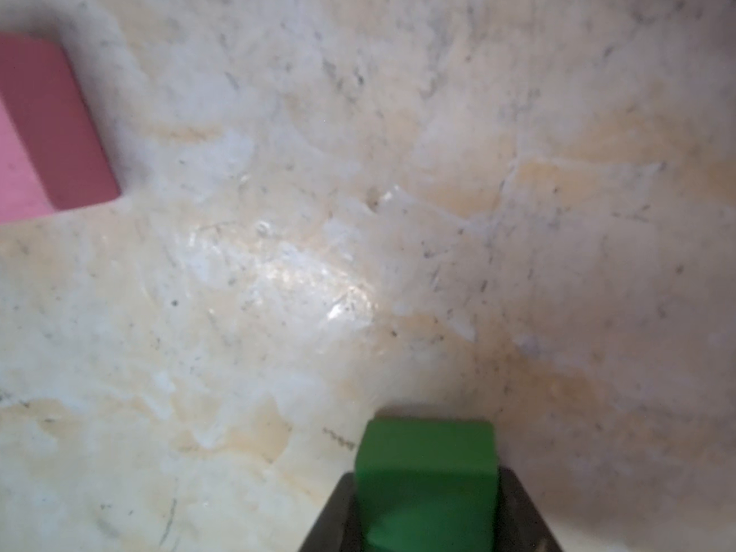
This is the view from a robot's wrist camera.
How far is the green square block @ (426, 498) from where the picture was taken?
Options: 12.7 centimeters | 8.1 centimeters
8.1 centimeters
The spot at pixel (612, 435) — depth?
Options: 17.4 centimeters | 8.3 centimeters | 4.0 centimeters
8.3 centimeters
What's the straight distance from the tabletop @ (405, 217) over to the green square block @ (426, 498)?
Options: 5.8 centimeters | 3.9 centimeters
5.8 centimeters
Please tell me the depth of the tabletop @ (405, 217) as seen from the camera.
Options: 29.0 centimeters | 15.3 centimeters | 8.1 centimeters
8.1 centimeters
Taking depth into account, what's the distance between the spot at pixel (614, 423) and the spot at pixel (612, 435)?
0.3 centimeters
